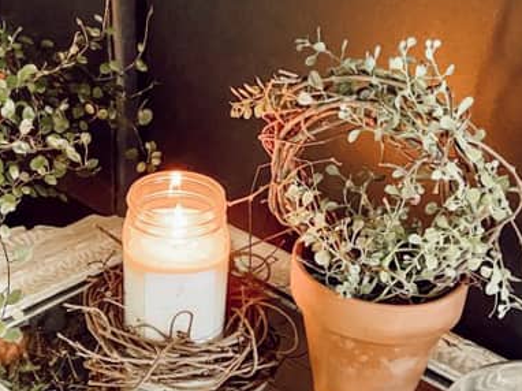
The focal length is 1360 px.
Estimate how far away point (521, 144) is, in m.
0.935
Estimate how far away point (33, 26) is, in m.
1.230
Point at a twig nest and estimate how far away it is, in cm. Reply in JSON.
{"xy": [179, 362], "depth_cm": 95.8}
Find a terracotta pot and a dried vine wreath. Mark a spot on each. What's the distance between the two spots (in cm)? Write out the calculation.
Terracotta pot: at (368, 345), depth ≈ 89.3 cm
Dried vine wreath: at (398, 192), depth ≈ 86.0 cm
Gap across the image ≈ 10.0 cm
Depth gap = 89.3 − 86.0 = 3.3 cm
Distance = √(gap across the image² + depth gap²) = √(10.0² + 3.3²) = 10.5 cm
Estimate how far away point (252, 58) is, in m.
1.067
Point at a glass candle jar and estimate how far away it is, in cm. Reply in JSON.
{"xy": [176, 256], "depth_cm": 94.8}
